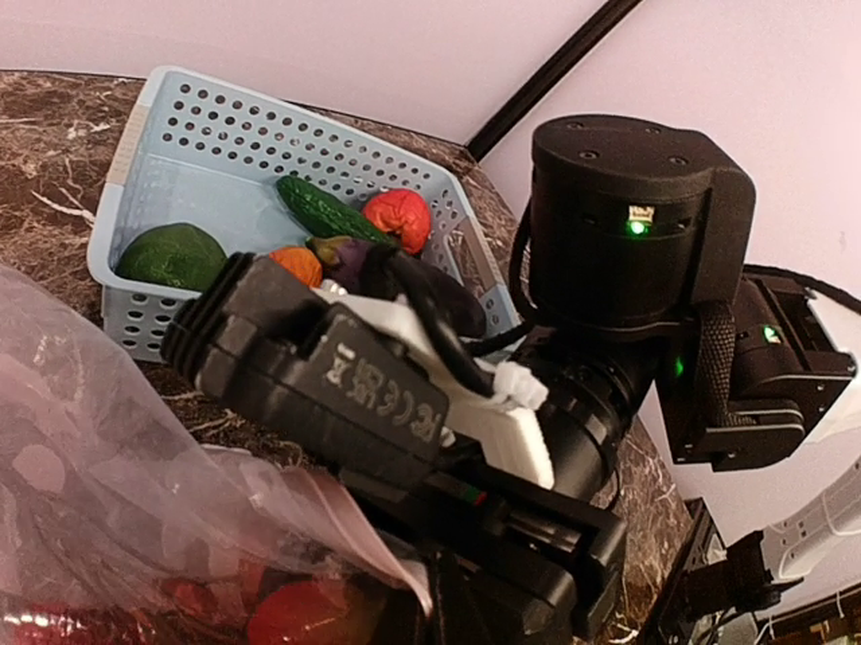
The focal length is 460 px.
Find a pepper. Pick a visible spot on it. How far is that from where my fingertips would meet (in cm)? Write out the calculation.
Where the fingertips would meet: pixel (430, 568), depth ≈ 9.2 cm
Pepper: pixel (398, 211), depth ≈ 39.4 cm
Forward = object depth − fingertip depth = 39.4 − 9.2 = 30.2 cm
Right of the fingertips ≈ -2.0 cm
Down from the fingertips ≈ -15.2 cm
Distance = √(forward² + right² + down²) = √(30.2² + (-2.0)² + (-15.2)²) = 33.9 cm
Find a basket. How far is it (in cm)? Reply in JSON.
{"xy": [207, 144], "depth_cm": 33.1}
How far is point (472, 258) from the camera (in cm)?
39.6
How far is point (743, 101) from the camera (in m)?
0.512
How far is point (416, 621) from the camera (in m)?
0.064
